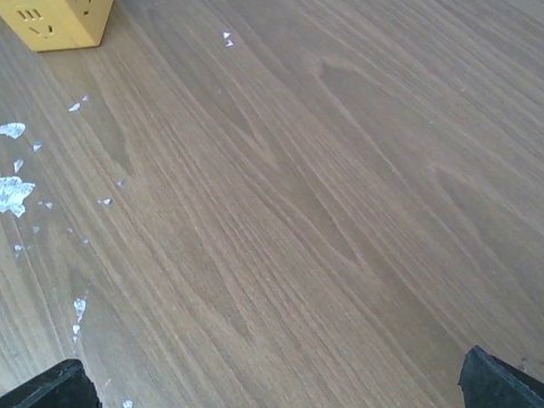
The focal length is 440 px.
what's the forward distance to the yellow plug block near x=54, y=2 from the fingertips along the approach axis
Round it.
27 cm
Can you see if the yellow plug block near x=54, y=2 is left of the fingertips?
Yes
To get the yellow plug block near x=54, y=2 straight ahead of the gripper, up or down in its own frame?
Up
